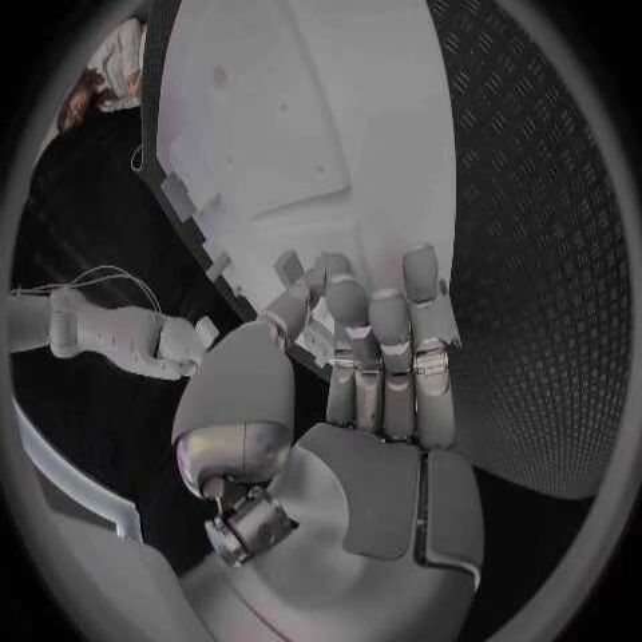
> distance camera pixel x=380, y=222
(Unit: inches) Round it. Answer in a sentence.
The distance between the lens and pixel x=380, y=222 is 3 inches.
> The board near x=335, y=121 or pixel x=391, y=265, farther from camera? Answer in a sentence.
Of the board near x=335, y=121 and pixel x=391, y=265, the more distant from the viewpoint is pixel x=391, y=265.
> pixel x=276, y=203 further from lens than pixel x=186, y=165
nope
> is pixel x=471, y=369 behind pixel x=211, y=226 depth-wise
nope
> Find the real distance, not the image one, between the board near x=335, y=121 and pixel x=211, y=226. (Unit: inches) Round it. Answer in a sentence.
The straight-line distance between the board near x=335, y=121 and pixel x=211, y=226 is 9 inches.
> How far does pixel x=462, y=206 lie from the point of view of this shot in inches? Round it. Answer in a sentence.
From the lens, pixel x=462, y=206 is about 2 inches away.
